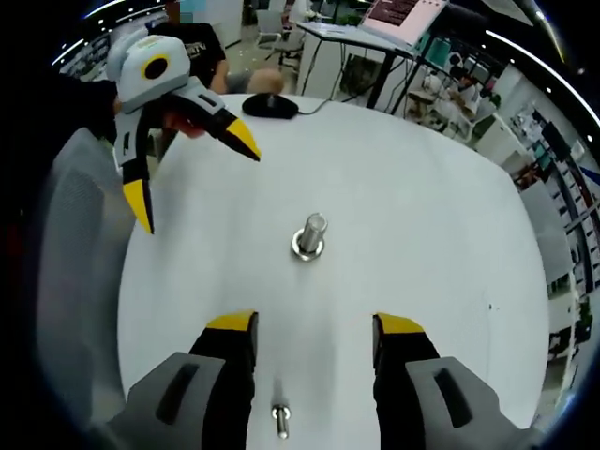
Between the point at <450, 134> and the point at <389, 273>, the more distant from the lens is the point at <450, 134>.
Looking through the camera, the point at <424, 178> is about 33.1 cm away.
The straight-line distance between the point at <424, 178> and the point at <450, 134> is 210.2 cm.
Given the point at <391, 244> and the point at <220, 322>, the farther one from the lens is the point at <391, 244>.
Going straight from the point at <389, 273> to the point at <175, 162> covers 35.8 cm.
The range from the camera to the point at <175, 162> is 25.9 cm.
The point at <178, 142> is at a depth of 27.9 cm.
